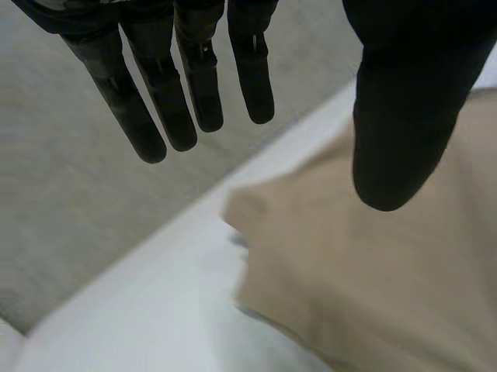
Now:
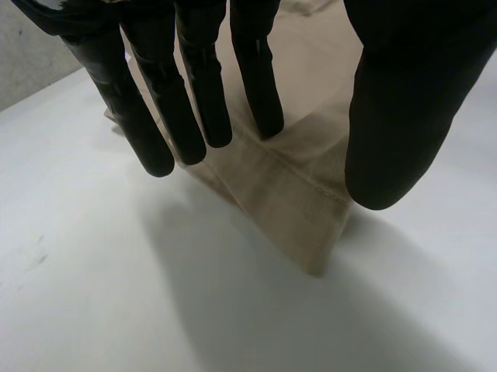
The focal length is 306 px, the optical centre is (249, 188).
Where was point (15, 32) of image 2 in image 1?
[128, 200]
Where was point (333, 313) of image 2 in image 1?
out of view
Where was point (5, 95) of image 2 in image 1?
[118, 250]
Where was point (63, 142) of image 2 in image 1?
[176, 298]
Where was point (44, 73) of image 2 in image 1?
[147, 226]
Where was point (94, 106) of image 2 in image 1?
[196, 258]
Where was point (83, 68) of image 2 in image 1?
[177, 217]
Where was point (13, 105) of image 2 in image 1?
[124, 258]
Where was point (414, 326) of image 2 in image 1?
out of view
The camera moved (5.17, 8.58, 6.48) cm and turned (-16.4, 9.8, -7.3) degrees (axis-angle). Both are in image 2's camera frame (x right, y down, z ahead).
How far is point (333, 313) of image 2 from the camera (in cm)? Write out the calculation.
Same point in image 1: out of view, so can't triangulate
Depth by eye ≈ 22.3 cm
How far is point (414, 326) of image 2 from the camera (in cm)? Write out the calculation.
Same point in image 1: out of view, so can't triangulate
Depth by eye ≈ 21.0 cm
